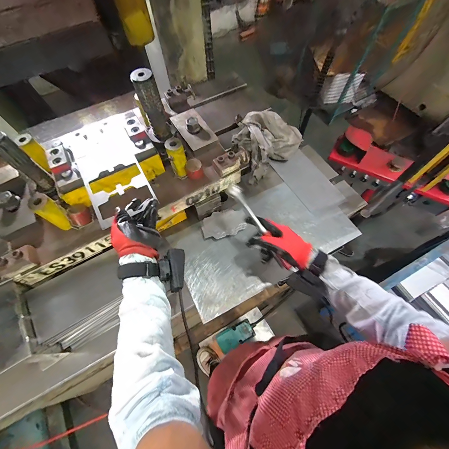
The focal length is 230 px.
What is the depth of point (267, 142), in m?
0.726
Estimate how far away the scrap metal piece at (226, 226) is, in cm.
65.1
